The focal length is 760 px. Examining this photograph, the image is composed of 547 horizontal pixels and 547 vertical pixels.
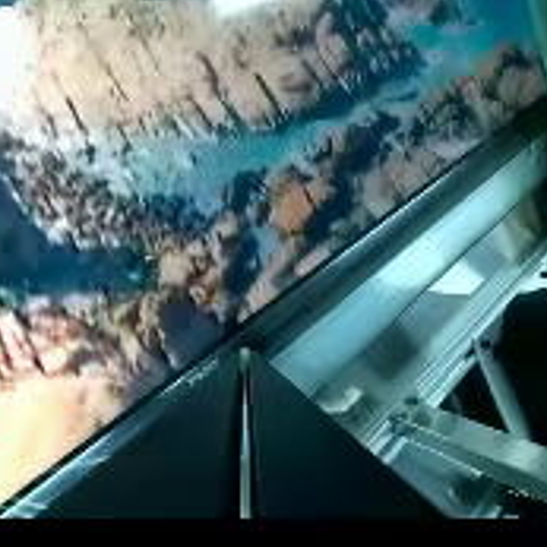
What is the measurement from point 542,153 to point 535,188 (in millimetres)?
42

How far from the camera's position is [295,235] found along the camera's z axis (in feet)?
1.801

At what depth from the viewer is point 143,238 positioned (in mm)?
456

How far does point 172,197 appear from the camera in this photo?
47.2 centimetres

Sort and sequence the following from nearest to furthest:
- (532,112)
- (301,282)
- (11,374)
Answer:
1. (11,374)
2. (301,282)
3. (532,112)

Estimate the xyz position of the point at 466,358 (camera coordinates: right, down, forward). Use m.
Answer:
(0.159, 0.070, 0.634)

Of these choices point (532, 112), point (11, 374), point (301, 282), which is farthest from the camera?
point (532, 112)

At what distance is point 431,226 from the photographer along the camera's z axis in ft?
2.140

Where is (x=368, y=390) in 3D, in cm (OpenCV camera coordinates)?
(7.1, 8.8, 57.2)

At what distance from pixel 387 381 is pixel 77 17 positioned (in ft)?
1.123

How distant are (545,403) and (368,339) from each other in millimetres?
187

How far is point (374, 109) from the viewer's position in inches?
24.41

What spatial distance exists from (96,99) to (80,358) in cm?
15.1

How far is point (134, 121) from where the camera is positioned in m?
0.455

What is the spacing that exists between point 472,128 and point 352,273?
22.8cm

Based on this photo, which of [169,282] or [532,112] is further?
[532,112]

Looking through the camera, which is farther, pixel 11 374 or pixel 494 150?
pixel 494 150

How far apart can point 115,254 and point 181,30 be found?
15.8 centimetres

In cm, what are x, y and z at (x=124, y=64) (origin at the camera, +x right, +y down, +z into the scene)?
(-9.0, -12.6, 45.4)

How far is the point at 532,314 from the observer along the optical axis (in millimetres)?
660

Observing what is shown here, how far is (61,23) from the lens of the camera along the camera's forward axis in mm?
425

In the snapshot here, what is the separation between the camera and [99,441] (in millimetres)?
430
